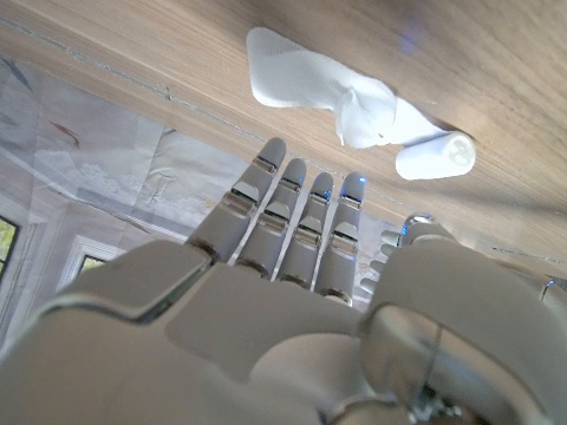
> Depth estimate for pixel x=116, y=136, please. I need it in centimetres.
57
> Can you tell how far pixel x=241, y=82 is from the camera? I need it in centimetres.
22
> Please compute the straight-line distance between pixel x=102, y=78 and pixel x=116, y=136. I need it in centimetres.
19
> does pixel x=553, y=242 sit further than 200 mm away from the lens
Yes.
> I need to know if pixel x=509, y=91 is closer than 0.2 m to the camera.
Yes.
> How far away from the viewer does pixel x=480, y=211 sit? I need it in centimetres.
30
